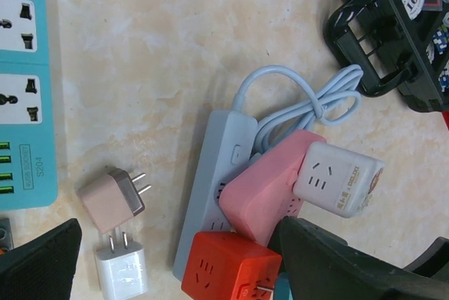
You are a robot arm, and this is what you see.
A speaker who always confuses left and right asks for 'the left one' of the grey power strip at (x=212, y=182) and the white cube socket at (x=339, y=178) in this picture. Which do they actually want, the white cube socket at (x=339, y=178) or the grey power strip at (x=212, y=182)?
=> The white cube socket.
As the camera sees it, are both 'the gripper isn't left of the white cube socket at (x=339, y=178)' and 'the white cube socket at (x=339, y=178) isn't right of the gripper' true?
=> No.
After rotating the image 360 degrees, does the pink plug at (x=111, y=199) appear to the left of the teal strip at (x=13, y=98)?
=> No.
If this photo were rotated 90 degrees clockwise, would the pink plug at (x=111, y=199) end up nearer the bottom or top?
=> Top.
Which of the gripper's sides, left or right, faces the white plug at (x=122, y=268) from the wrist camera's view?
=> Left.
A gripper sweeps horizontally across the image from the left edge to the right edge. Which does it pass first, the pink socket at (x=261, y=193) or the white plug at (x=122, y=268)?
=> The white plug.
